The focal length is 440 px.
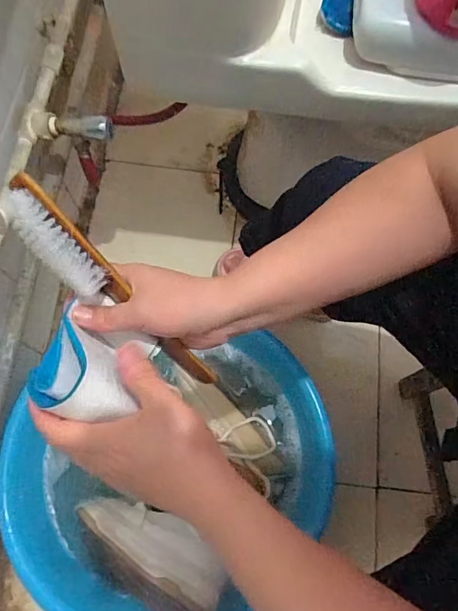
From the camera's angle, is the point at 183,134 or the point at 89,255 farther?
the point at 183,134

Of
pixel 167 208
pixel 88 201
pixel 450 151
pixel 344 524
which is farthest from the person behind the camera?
pixel 167 208

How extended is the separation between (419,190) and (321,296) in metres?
0.106

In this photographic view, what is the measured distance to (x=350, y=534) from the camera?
2.264 feet

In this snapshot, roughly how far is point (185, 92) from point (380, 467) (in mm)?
672

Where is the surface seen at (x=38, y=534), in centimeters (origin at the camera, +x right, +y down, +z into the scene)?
(-26.2, 31.8, 61.0)

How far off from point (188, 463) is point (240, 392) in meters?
0.421

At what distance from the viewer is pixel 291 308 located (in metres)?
0.345

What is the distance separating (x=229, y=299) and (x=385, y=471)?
0.591 m

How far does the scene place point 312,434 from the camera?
26.88 inches

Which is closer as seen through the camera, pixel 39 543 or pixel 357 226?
pixel 357 226

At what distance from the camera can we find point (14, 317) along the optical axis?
626mm

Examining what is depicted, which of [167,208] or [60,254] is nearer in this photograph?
[60,254]

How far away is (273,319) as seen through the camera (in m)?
0.346

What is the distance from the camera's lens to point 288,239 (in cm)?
33.6

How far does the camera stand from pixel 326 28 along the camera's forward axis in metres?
0.542

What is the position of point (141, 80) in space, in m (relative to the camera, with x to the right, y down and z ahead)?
(-0.106, -0.273, 0.543)

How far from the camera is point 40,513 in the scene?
0.632 meters

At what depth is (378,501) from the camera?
725 mm

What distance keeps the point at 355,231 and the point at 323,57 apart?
0.316 m

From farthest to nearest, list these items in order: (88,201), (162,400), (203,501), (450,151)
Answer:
(88,201) → (450,151) → (162,400) → (203,501)

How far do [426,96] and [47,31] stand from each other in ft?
1.909

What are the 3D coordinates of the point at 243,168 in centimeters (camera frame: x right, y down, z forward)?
(3.1, -27.8, 89.5)
